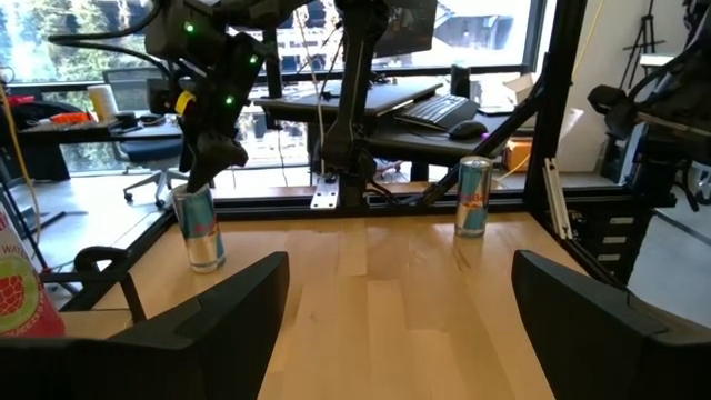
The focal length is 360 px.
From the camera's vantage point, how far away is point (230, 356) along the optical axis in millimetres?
70

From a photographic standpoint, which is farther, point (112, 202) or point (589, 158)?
point (589, 158)

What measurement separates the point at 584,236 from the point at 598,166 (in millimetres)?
3163

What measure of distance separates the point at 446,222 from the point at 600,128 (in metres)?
3.26

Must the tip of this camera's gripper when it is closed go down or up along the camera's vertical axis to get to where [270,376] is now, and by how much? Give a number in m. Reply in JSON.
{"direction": "down", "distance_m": 0.166}

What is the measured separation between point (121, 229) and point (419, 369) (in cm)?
286.9

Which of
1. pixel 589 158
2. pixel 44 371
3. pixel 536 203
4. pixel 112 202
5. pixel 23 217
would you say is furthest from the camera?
pixel 589 158

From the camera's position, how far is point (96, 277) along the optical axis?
0.52 metres

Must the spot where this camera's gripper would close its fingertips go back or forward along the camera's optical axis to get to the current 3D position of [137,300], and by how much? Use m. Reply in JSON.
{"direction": "forward", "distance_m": 0.158}

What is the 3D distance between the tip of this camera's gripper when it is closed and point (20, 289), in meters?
0.23

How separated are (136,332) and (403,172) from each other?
41.12 inches

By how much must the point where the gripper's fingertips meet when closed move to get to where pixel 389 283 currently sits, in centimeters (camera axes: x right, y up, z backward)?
(3.4, -9.7, -41.5)

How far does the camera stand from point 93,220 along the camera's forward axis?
9.026 ft

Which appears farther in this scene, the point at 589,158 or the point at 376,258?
the point at 589,158

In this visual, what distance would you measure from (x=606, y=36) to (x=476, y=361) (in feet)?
12.31

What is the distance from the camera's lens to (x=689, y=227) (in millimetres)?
2297

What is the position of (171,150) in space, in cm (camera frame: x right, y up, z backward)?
(-151.3, 43.2, -288.9)

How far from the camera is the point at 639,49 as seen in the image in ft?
10.24

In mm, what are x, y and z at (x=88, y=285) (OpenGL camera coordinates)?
(-395, -118, -519)

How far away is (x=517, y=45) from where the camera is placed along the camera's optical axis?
11.334 feet

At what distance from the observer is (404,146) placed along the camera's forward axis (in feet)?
3.15

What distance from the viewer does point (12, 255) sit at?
0.20 meters

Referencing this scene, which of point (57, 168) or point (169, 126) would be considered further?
point (57, 168)

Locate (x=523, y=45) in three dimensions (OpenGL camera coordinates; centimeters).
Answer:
(159.7, 154.0, -345.5)

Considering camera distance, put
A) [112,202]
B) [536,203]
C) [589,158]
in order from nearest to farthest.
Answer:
[536,203], [112,202], [589,158]

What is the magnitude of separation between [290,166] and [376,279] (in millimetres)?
3057

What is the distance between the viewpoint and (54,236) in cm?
252.8
